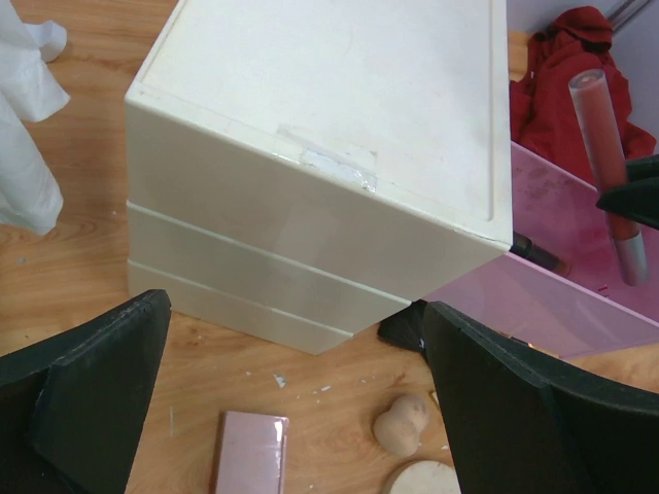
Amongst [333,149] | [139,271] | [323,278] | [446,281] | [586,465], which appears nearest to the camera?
[586,465]

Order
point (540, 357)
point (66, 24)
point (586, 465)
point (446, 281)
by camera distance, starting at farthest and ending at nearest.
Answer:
point (66, 24), point (446, 281), point (540, 357), point (586, 465)

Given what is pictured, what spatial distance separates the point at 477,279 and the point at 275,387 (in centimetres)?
20.9

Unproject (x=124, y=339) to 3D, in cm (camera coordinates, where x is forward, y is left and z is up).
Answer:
(10.8, 5.2, -2.3)

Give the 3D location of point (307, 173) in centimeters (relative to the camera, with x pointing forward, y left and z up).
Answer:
(17.7, 0.9, 2.9)

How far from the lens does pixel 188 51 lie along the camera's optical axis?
178 millimetres

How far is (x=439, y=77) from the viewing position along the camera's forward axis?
232 millimetres

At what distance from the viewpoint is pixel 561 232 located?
0.297 m

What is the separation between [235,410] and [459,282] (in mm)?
212

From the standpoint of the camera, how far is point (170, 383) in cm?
34.2

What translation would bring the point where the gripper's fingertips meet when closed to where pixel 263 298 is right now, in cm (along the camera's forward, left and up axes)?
(15.1, 3.4, -1.5)

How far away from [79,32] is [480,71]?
412 millimetres

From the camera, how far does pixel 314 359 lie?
0.397 meters

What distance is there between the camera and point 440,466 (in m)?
0.388

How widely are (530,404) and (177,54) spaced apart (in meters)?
0.171

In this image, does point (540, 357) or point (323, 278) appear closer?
point (540, 357)

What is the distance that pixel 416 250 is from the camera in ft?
0.693

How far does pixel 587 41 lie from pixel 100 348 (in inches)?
33.76

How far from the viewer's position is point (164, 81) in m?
0.166

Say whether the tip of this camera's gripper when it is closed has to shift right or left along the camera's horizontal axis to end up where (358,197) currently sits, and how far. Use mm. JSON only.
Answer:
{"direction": "right", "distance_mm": 23}

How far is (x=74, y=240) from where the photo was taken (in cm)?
35.8

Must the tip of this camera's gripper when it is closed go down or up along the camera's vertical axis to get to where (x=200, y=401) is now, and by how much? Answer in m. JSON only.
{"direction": "down", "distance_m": 0.104}

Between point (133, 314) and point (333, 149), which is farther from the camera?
point (333, 149)

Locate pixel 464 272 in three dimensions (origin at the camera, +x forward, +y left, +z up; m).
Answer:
(0.219, -0.065, -0.012)

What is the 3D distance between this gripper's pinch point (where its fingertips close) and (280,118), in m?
0.080

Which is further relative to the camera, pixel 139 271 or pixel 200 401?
pixel 200 401

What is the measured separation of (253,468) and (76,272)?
8.31 inches
